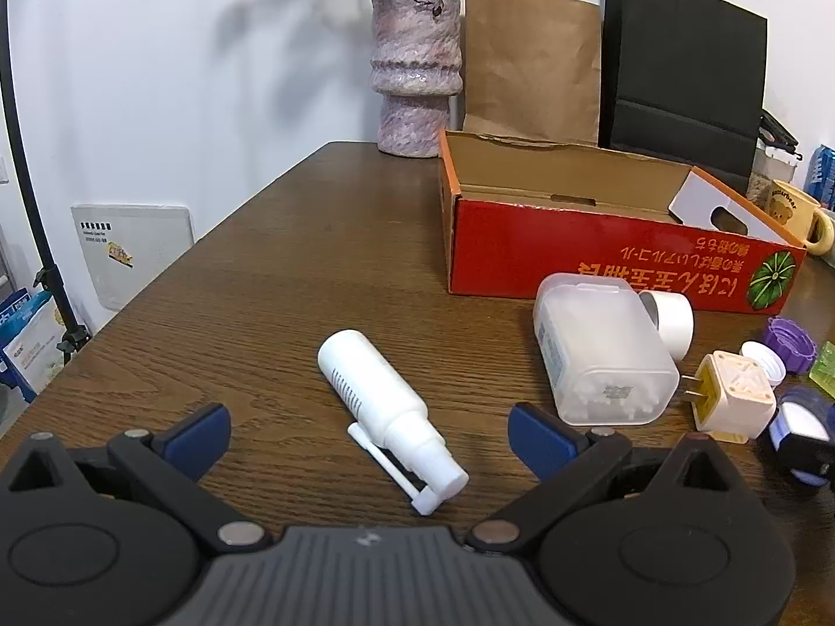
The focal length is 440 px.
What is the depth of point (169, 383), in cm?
22.5
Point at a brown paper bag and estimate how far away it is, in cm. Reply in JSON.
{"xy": [530, 47], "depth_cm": 52.4}
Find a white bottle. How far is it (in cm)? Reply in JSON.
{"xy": [391, 414], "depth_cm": 17.8}
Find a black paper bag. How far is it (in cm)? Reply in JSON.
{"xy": [683, 79], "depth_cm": 43.6}
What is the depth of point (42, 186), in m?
0.969
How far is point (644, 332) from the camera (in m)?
0.196
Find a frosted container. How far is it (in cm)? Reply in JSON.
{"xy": [612, 372], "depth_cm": 17.7}
